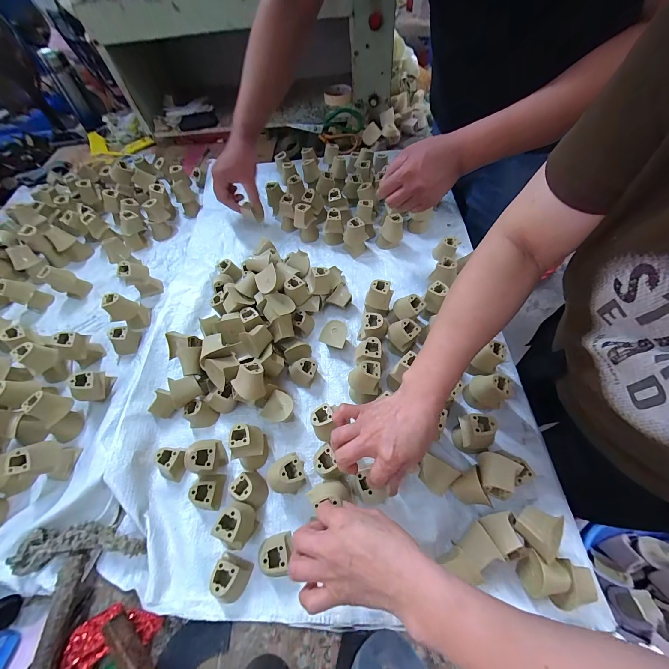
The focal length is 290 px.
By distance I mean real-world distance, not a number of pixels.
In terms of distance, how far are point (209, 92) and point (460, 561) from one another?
53.10 inches

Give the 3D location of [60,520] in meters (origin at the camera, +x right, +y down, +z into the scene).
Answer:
(-0.366, 0.248, 0.392)

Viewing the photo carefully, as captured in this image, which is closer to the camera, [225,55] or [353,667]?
[353,667]

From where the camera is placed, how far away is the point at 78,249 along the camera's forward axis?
2.203 ft

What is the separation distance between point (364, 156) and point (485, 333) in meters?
0.575

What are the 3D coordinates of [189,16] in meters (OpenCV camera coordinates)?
(-0.318, -0.696, 0.642)

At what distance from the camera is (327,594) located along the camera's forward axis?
258 millimetres

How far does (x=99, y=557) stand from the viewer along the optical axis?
0.383m

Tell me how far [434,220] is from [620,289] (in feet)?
1.600

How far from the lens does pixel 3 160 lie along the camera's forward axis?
105.1 cm

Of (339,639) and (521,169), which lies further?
(521,169)

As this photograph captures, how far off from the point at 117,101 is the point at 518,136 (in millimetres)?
1202

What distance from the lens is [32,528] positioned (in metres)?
0.381

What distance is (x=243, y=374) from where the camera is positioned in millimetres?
403

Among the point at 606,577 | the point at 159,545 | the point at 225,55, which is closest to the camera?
the point at 159,545

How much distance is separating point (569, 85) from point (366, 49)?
560 mm

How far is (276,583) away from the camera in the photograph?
1.205ft

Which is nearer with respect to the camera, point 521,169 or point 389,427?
point 389,427

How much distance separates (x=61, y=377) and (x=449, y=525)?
66.6cm

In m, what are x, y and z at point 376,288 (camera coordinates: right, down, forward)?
(0.070, -0.078, 0.495)

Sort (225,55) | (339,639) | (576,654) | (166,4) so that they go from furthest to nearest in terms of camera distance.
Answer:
(225,55) > (166,4) > (339,639) > (576,654)

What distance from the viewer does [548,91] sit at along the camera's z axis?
1.249ft

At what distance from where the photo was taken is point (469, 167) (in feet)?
1.486
